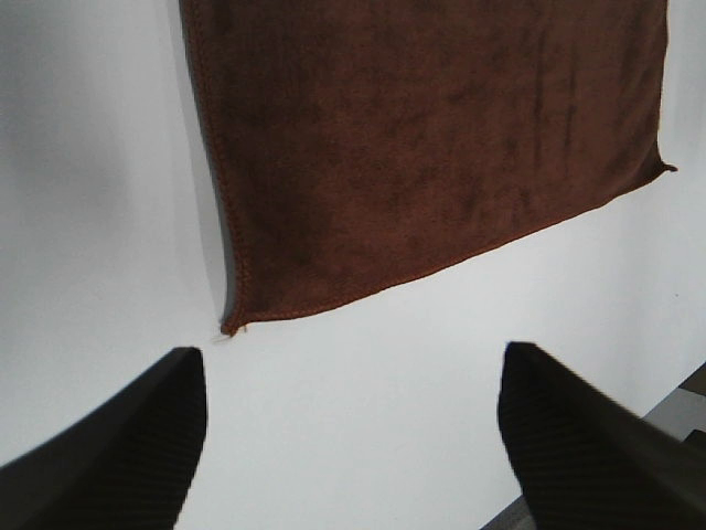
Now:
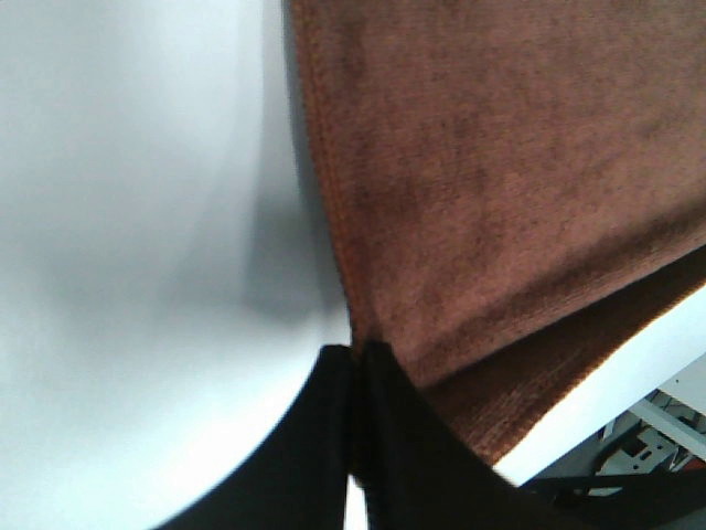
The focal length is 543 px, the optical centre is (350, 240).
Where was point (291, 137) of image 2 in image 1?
[227, 289]
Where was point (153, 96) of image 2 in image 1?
[147, 276]
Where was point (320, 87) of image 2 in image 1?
[242, 260]
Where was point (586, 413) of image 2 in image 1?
[486, 477]
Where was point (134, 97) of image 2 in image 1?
[136, 278]
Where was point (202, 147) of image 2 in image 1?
[174, 300]
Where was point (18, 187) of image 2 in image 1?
[72, 333]
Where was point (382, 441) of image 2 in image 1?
on the gripper
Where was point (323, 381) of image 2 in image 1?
on the gripper
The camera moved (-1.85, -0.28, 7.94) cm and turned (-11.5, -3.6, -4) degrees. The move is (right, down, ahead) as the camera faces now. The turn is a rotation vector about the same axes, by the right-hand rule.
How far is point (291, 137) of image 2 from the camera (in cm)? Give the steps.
In image 1: (227, 289)
Lens distortion: small
With the camera's turn undone = (227, 289) rotated by (11.5, 3.6, 4) degrees = (263, 172)
Parallax in y = 172 - 137 = 35 px
Pixels from centre = 172 - 240 = -68 px
Depth = (focal length * move down - pixels from centre * move ahead) / parallax = (543 * (-0.28) - (-68) * 7.94) / 35 = (-152.04 - (-539.92)) / 35 = 387.88 / 35 = 11.1 cm
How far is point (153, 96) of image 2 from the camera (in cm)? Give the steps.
In image 1: (147, 276)
Lens distortion: small
With the camera's turn undone = (147, 276) rotated by (11.5, 3.6, 4) degrees = (185, 154)
Parallax in y = 154 - 96 = 58 px
Pixels from centre = 154 - 240 = -86 px
Depth = (focal length * move down - pixels from centre * move ahead) / parallax = (543 * (-0.28) - (-86) * 7.94) / 58 = (-152.04 - (-682.84)) / 58 = 530.8 / 58 = 9.2 cm
